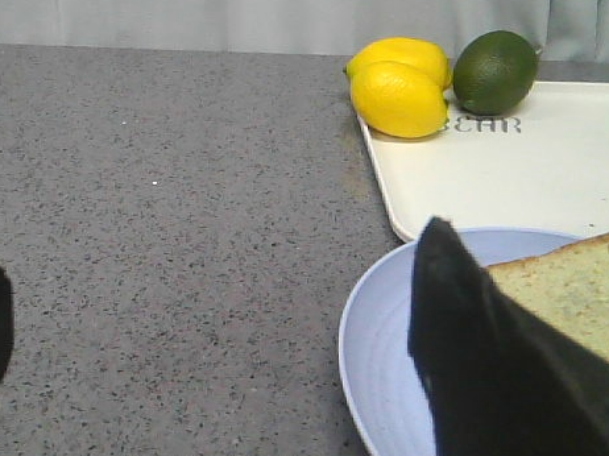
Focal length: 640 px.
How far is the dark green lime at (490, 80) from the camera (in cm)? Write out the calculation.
Actual size: about 7.8 cm
Endpoints: (474, 114), (514, 33)
Apparent size = sqrt((514 - 474)^2 + (114 - 33)^2) = 90 px
Distance from the camera = focal length * actual size / apparent size = 640 * 7.8 / 90 = 55.5 cm
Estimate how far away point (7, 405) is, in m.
0.310
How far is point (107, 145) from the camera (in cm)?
53.1
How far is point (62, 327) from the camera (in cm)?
35.4
